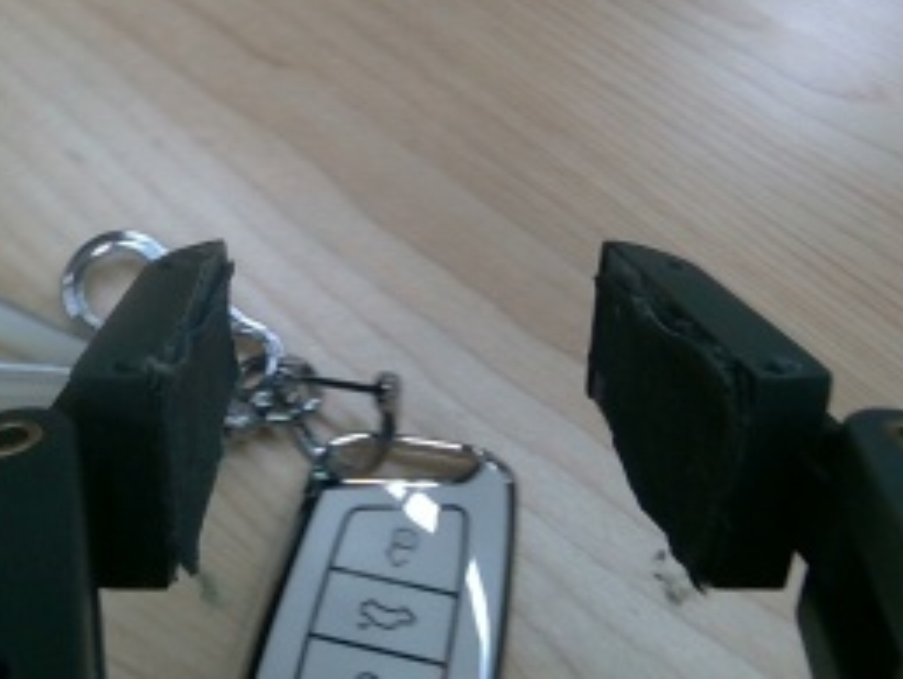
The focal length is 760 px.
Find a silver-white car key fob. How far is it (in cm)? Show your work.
Position in the image: (393, 600)
Edge pixels: (292, 558), (509, 558)
Apparent size = 509 − 292 = 217 px
Real size ≈ 3.5 cm
Distance from the camera = focal length × real size / apparent size = 760 × 3.5 / 217 = 12.3 cm
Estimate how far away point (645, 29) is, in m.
0.193
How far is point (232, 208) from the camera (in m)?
0.160
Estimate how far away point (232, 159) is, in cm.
16.5
